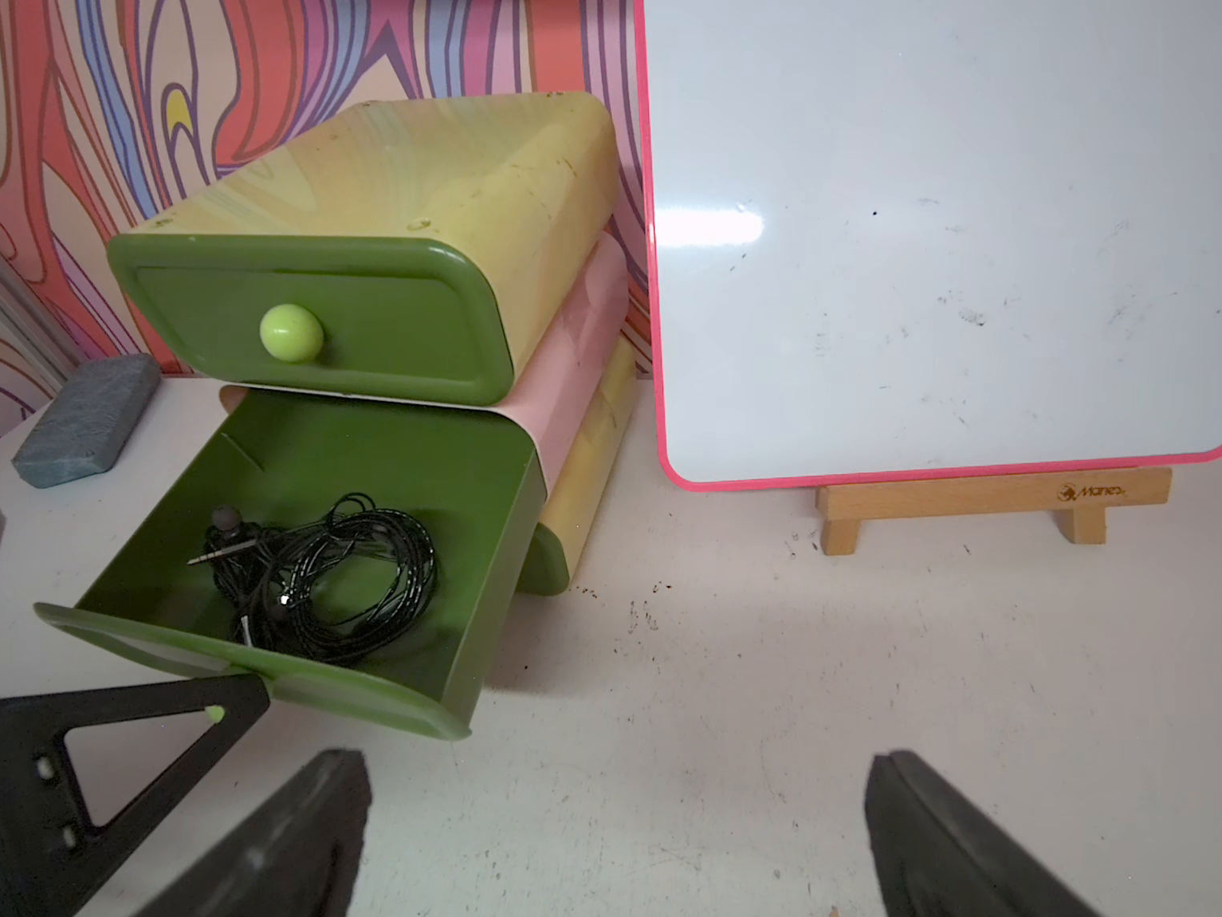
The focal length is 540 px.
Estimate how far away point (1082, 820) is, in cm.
25.2
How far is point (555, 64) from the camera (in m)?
0.41
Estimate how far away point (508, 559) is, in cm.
24.6
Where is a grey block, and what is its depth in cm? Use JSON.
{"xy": [75, 440], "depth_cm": 49.5}
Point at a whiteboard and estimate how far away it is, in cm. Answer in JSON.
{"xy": [968, 201], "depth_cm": 29.8}
